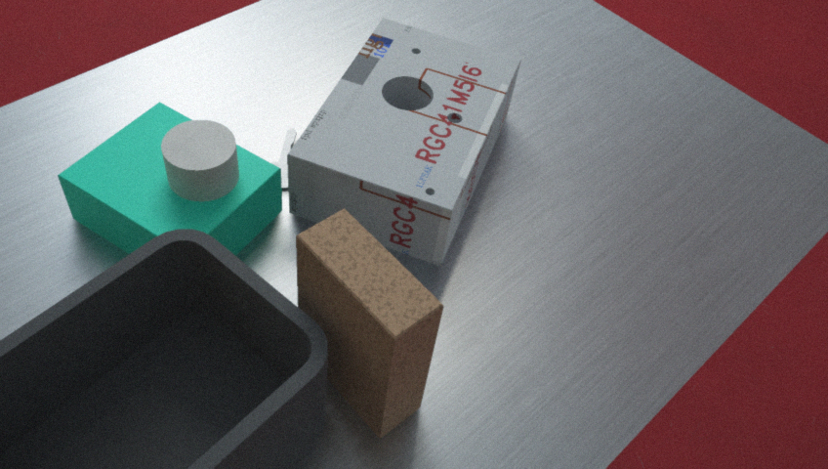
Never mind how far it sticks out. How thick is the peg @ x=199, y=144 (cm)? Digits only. 3.7
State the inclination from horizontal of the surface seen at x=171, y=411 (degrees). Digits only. 0
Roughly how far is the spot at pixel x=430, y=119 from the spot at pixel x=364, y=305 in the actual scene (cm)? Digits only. 16.8
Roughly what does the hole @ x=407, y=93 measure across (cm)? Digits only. 3.1
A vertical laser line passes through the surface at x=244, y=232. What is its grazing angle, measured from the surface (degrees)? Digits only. 0
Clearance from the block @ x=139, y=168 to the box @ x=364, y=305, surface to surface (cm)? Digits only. 6.3
